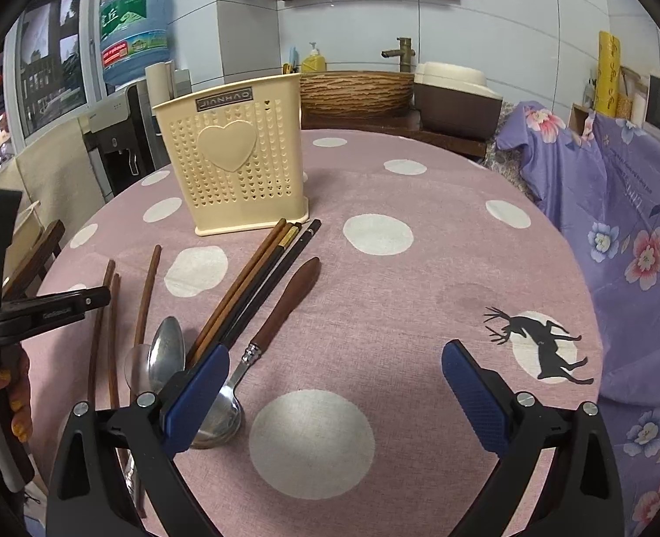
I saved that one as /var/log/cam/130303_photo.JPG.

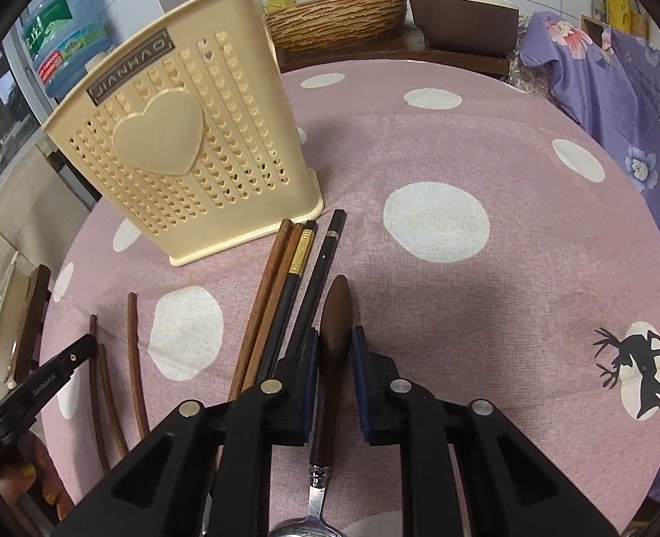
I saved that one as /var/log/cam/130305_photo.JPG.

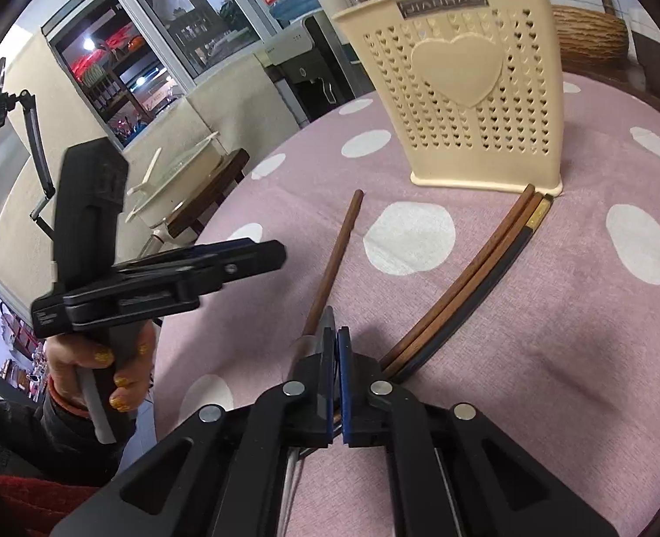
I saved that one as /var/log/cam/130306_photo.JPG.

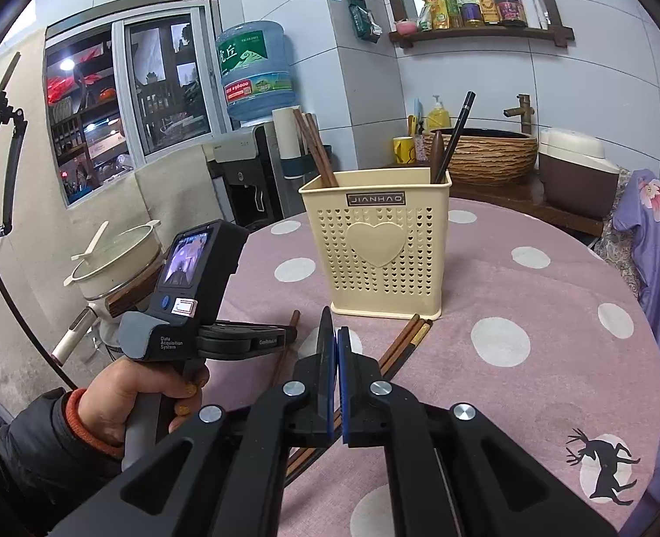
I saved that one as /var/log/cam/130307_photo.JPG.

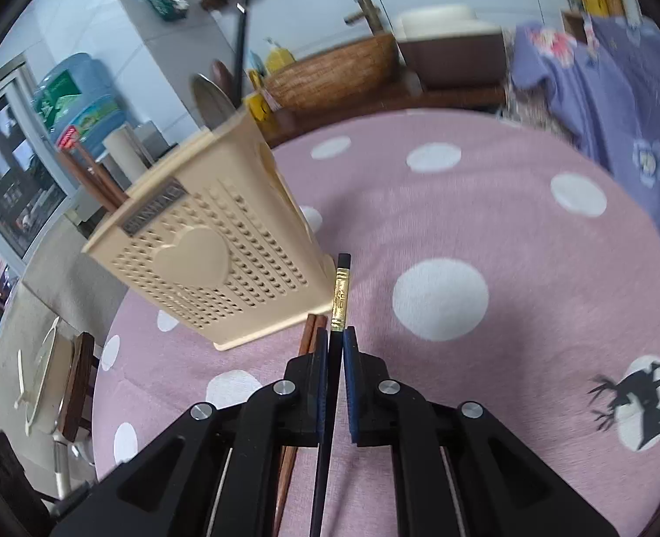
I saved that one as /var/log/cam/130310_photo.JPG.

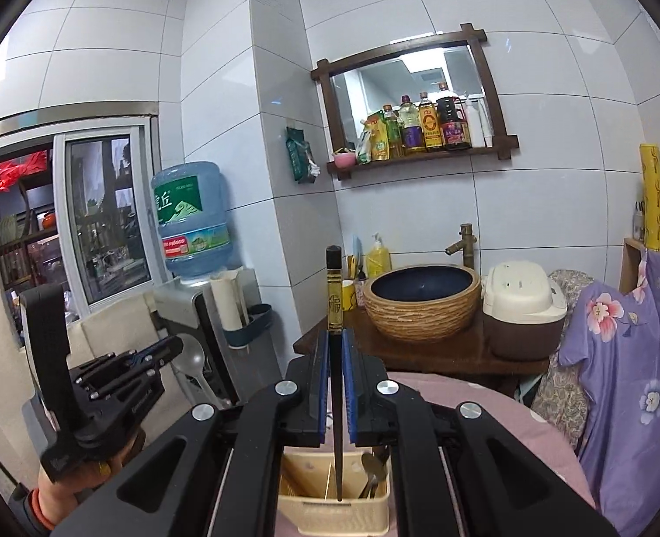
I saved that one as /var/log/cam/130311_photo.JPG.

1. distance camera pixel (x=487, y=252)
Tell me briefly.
The depth is 90.7 centimeters.
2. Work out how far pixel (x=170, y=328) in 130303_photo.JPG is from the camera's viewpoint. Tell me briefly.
I'd estimate 15.4 centimeters.
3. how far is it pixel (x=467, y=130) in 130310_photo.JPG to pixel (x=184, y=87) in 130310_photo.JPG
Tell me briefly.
77.7 centimeters or so.
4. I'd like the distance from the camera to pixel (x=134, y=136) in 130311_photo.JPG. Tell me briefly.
Roughly 79.6 centimeters.
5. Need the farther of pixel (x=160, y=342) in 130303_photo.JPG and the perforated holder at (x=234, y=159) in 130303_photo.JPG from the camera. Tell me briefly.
Looks like the perforated holder at (x=234, y=159) in 130303_photo.JPG.
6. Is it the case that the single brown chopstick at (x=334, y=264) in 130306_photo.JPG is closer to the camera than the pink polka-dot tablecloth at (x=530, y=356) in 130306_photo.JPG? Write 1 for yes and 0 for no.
0
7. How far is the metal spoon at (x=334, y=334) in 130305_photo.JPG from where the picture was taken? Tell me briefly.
It's 12.1 centimeters away.
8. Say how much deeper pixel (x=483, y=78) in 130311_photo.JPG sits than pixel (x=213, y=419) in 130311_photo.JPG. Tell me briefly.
61.1 centimeters more distance.
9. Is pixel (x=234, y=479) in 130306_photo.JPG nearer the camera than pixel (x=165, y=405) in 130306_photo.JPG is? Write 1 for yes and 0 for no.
1
